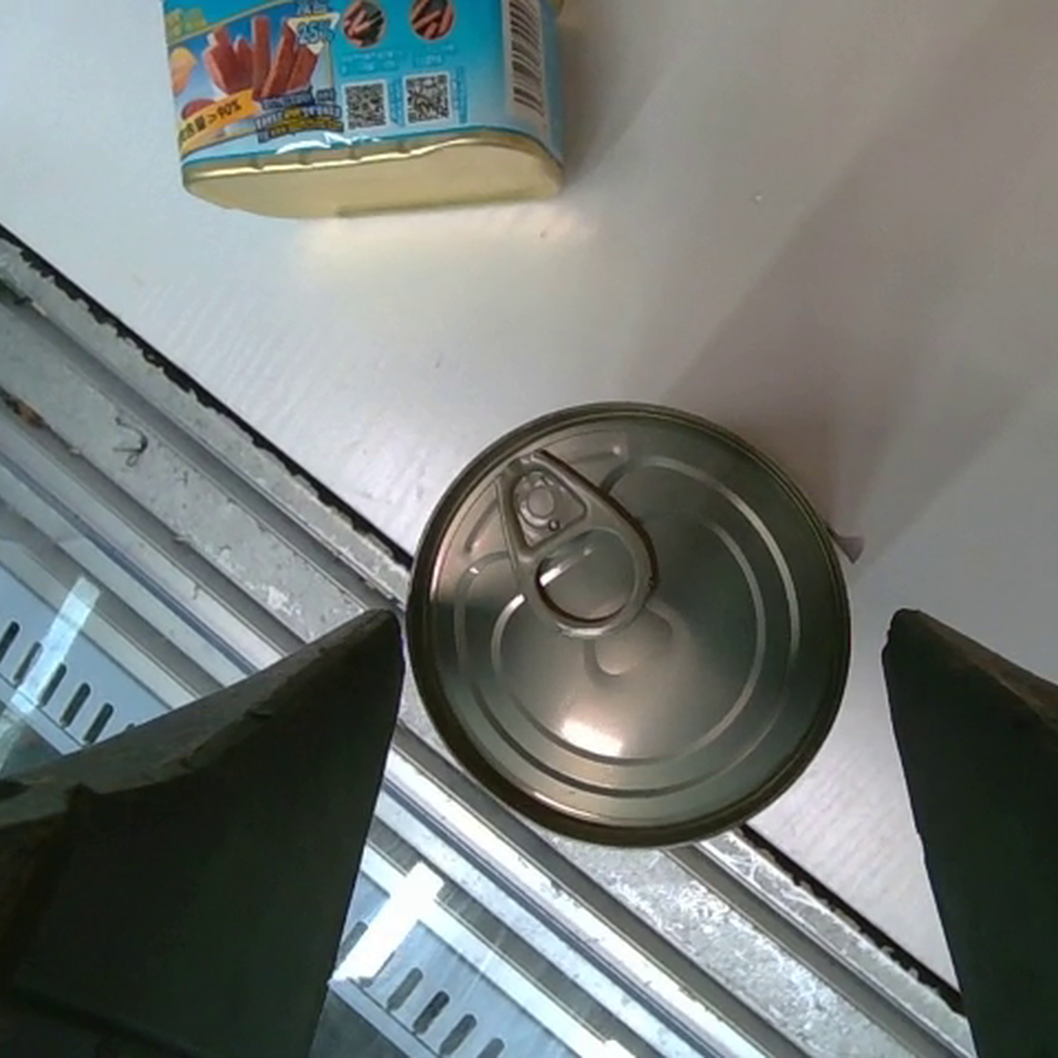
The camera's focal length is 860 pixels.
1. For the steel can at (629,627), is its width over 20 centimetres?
No.
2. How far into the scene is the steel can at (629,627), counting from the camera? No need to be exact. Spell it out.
Fourteen centimetres.
